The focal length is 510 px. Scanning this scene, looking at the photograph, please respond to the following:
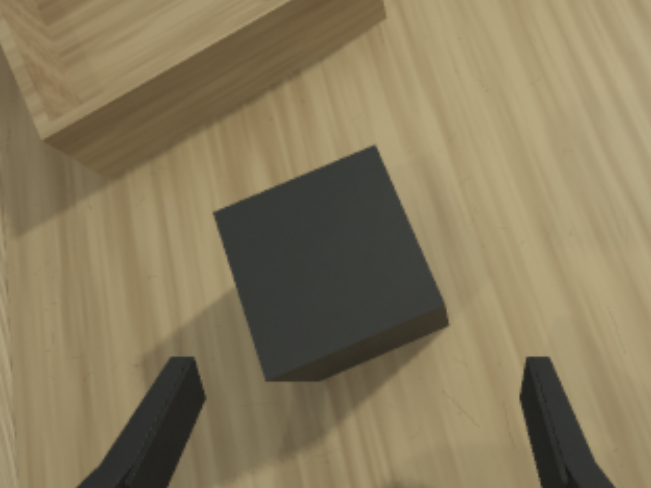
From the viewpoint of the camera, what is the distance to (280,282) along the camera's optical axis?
0.437 feet

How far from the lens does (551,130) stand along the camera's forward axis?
0.567 ft

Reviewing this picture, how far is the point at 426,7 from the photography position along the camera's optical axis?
7.86 inches

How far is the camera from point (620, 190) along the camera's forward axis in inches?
6.33

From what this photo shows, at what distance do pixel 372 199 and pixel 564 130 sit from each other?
0.088 meters

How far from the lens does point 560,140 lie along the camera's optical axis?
0.171m

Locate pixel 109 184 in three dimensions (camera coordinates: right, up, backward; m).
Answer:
(-0.080, 0.023, -0.213)

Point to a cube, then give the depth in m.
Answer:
(328,270), 0.131 m

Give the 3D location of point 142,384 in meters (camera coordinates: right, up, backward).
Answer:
(-0.060, -0.048, -0.187)

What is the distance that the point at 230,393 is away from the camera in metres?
0.178

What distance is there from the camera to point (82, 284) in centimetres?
20.4

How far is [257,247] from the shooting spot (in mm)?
137
